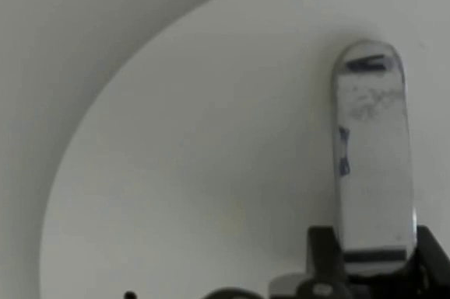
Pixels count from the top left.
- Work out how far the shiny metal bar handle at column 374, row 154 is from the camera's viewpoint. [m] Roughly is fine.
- The shiny metal bar handle at column 374, row 154 sits about 0.17 metres away.
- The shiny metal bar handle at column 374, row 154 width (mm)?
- That'd be about 22 millimetres.
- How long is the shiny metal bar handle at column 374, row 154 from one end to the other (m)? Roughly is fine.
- 0.07 metres, roughly.
